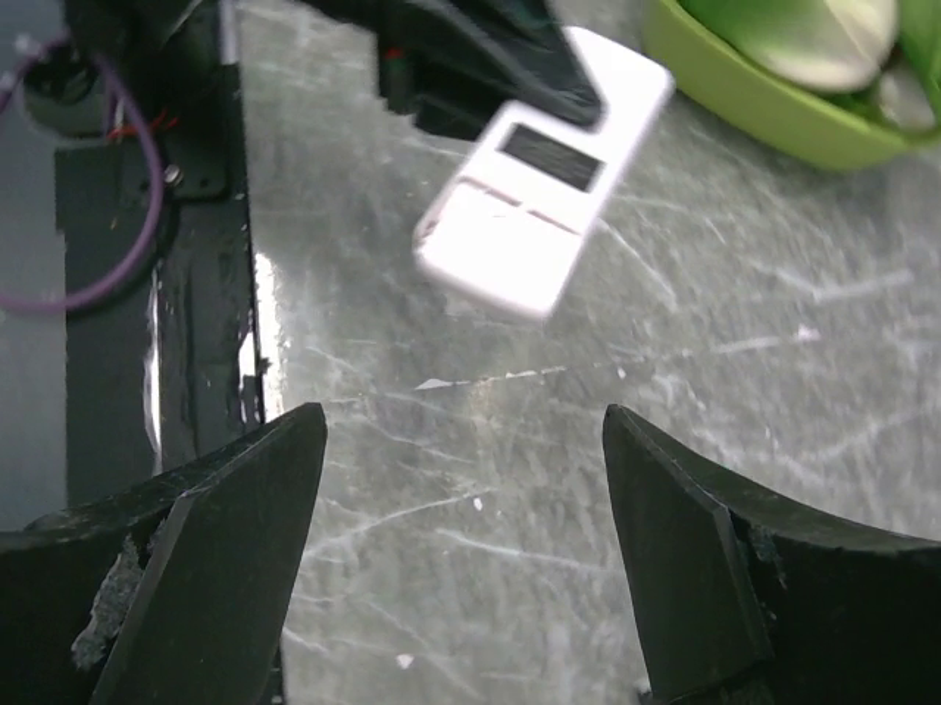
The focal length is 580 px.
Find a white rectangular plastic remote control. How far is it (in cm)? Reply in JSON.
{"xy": [502, 238], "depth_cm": 20.0}
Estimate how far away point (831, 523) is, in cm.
7.6
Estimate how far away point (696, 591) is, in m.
0.084
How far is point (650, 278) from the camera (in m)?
0.453
